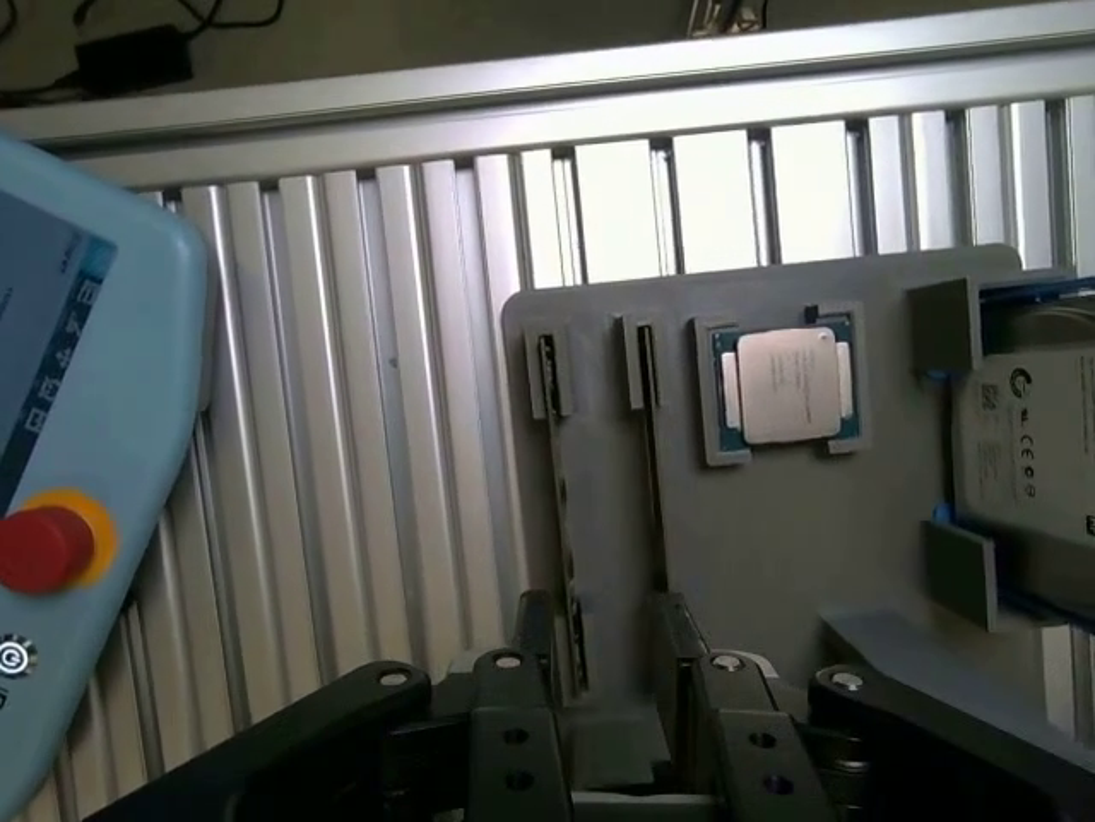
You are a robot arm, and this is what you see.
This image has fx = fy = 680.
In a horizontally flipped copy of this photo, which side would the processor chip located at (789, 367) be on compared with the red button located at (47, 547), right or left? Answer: left
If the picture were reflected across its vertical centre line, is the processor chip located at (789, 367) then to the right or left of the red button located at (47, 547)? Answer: left
